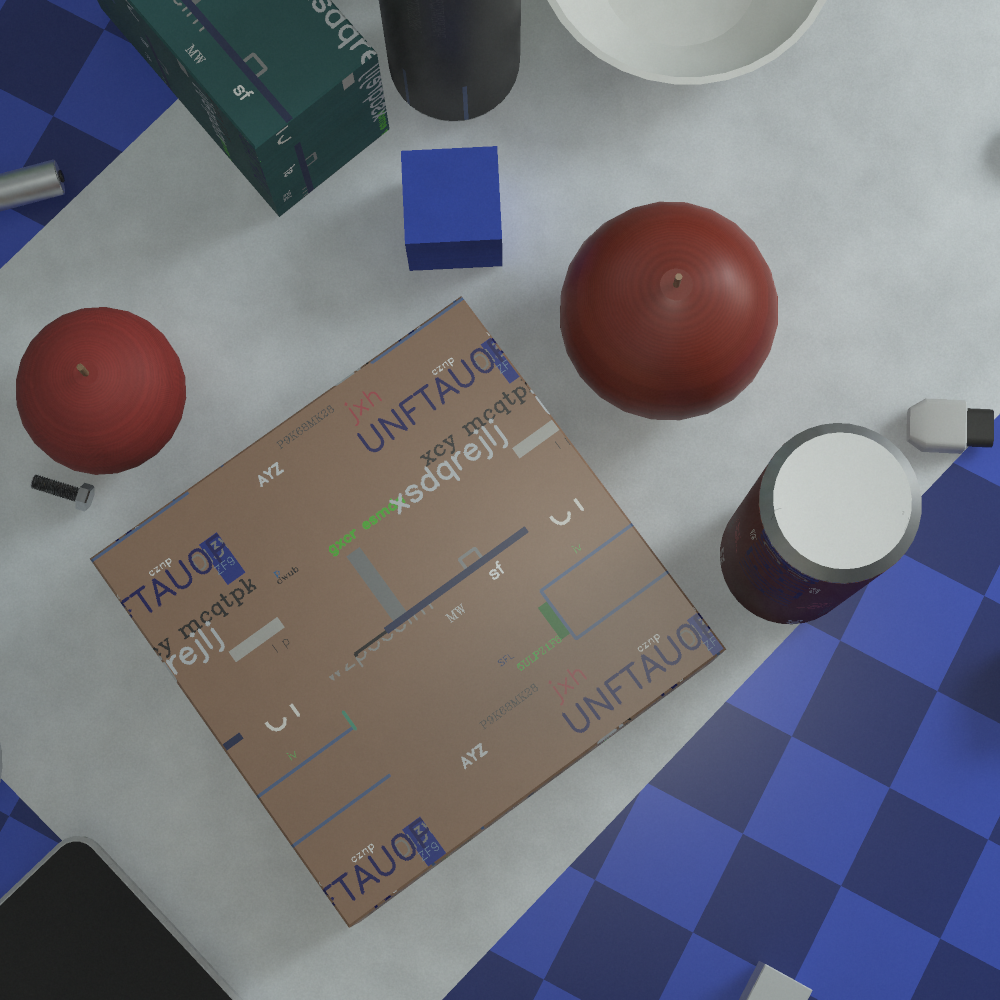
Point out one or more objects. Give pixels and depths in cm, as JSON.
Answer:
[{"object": "can", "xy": [820, 523], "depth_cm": 66.3}, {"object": "bolt", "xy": [65, 491], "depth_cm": 79.4}]

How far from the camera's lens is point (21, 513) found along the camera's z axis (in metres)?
0.800

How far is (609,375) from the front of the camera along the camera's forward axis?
0.752 meters

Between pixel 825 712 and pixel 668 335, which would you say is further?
pixel 825 712

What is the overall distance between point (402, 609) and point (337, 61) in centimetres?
20.0

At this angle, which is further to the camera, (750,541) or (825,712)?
(825,712)

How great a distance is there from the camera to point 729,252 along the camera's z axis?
2.443 feet

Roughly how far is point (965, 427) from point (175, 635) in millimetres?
312

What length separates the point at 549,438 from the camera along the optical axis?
0.746 meters

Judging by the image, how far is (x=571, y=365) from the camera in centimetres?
80.9

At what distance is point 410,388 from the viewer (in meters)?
0.749

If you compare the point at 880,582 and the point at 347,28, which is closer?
the point at 347,28

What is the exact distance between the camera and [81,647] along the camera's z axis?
2.597 ft

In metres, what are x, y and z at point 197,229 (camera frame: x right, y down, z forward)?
(-0.121, -0.108, 0.819)

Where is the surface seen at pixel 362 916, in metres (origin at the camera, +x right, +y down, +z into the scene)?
(-0.048, 0.146, 0.718)

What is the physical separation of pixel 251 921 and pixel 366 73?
32.0cm

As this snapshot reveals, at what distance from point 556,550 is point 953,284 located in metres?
0.205

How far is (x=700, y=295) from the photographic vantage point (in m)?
0.736
